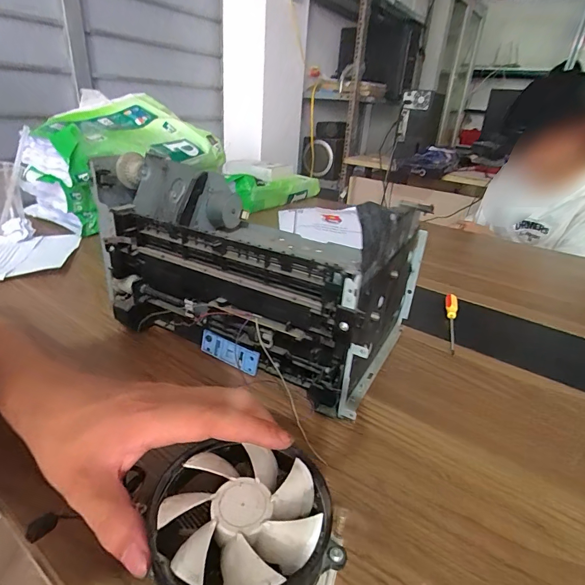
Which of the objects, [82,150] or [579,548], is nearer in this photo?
[579,548]

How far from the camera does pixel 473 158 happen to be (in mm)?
1936

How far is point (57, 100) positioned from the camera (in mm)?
1213

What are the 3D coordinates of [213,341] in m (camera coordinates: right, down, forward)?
(-0.085, 0.053, 0.410)

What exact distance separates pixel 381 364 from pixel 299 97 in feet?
4.596

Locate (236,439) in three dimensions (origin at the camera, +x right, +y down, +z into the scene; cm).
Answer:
(-3.1, 8.1, 21.0)

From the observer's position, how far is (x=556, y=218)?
96.8cm

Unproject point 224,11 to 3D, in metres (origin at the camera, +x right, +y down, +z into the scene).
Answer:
(-0.262, -1.089, 1.468)

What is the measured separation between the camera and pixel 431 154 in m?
1.837

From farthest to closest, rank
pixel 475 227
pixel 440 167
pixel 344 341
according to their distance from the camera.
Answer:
pixel 440 167
pixel 475 227
pixel 344 341

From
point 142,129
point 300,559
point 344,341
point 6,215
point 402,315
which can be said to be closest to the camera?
point 300,559

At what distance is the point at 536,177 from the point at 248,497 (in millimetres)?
1196

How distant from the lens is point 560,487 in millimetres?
299

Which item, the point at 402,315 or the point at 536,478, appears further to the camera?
the point at 402,315

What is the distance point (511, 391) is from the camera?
0.401m

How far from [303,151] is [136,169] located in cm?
188.1

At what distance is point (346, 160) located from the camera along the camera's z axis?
6.681 ft

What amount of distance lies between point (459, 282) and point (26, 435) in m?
0.631

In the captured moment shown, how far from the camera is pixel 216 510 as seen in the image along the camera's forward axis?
19.7cm

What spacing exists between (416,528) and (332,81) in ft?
6.893

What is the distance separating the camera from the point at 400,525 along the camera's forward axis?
263mm

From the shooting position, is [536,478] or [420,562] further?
[536,478]

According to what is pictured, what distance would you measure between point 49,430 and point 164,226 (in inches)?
8.19
